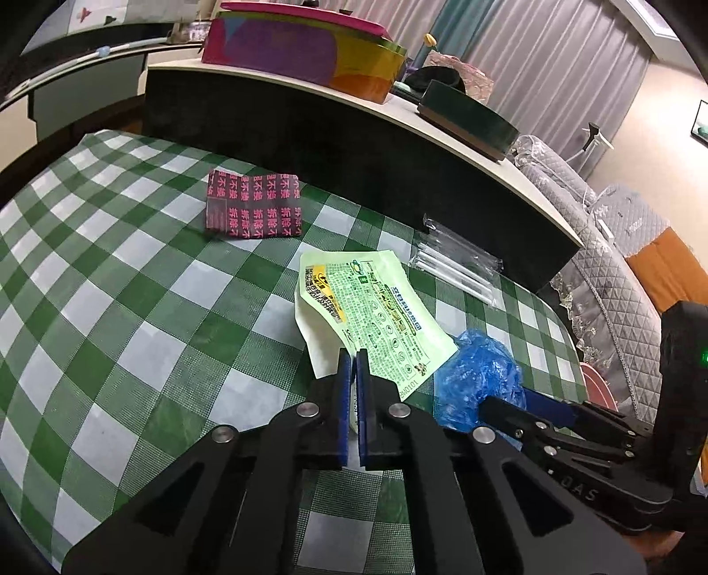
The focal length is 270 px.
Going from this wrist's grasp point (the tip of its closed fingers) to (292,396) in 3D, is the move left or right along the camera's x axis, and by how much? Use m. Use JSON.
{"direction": "left", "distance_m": 0.031}

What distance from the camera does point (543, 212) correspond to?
0.233 meters

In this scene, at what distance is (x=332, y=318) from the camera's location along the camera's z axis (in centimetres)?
13.4

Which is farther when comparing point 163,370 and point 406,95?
point 406,95

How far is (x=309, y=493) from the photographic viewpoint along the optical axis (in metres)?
0.100

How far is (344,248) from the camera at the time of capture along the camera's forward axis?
0.722 ft

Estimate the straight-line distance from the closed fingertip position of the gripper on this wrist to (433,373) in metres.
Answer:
0.069

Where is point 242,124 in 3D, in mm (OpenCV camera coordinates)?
(-115, -169, 227)

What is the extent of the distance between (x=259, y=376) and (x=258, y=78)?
259 millimetres

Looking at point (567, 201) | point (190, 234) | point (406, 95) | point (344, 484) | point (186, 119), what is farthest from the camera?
point (567, 201)

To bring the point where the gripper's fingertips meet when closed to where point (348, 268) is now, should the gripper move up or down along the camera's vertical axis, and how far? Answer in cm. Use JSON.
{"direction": "up", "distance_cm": 4.7}

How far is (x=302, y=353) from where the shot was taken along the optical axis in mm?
149

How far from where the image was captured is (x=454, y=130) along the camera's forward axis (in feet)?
0.881

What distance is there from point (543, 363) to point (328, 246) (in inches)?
9.57

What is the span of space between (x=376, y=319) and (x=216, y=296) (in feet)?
0.319

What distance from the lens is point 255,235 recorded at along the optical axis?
193 mm

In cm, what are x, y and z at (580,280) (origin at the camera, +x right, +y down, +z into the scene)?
(76.9, -2.8, 68.9)

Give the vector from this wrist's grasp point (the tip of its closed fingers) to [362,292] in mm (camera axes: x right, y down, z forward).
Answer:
(5, -32, 32)

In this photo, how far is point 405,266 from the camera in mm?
234

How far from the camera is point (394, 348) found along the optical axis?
0.157 m

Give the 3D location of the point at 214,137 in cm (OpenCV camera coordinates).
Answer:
(-15.4, -16.7, 23.9)

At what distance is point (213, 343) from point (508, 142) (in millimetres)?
377

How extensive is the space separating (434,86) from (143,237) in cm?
35.2

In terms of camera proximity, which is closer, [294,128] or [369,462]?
[369,462]

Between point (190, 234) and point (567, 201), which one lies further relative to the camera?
point (567, 201)

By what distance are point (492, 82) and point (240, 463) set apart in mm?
909

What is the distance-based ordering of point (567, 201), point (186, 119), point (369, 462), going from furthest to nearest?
1. point (567, 201)
2. point (186, 119)
3. point (369, 462)
